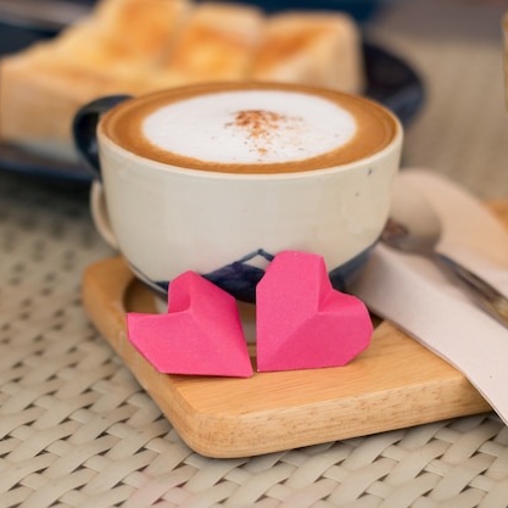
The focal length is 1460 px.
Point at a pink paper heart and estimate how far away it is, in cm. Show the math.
Position in the image: (193, 331)
Endpoints: (127, 314), (246, 346)
Size in pixels = sqrt((246 - 127)**2 + (346 - 314)**2) = 123 px
Actual size ~ 3.9 cm
Depth = focal length * actual size / size in pixels = 1460 * 3.9 / 123 = 46.3 cm
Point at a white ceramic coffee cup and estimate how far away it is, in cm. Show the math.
Position in the image: (234, 211)
Endpoints: (90, 204), (385, 221)
Size in pixels = sqrt((385 - 90)**2 + (221 - 204)**2) = 295 px
Actual size ~ 9.5 cm
Depth = focal length * actual size / size in pixels = 1460 * 9.5 / 295 = 47.0 cm
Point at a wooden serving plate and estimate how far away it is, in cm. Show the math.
Position in the image: (291, 392)
Endpoints: (94, 323), (489, 407)
Size in pixels = sqrt((489 - 94)**2 + (407 - 323)**2) = 404 px
Actual size ~ 12.6 cm
Depth = focal length * actual size / size in pixels = 1460 * 12.6 / 404 = 45.5 cm
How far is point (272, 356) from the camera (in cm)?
46.3
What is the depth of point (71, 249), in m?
0.608
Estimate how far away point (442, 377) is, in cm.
46.1
